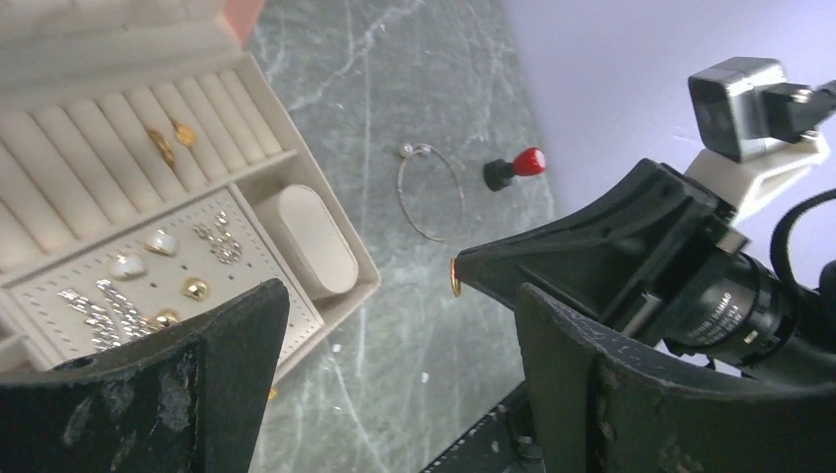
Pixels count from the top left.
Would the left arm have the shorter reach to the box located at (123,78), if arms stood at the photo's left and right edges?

yes

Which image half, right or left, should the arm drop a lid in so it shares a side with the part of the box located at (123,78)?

left

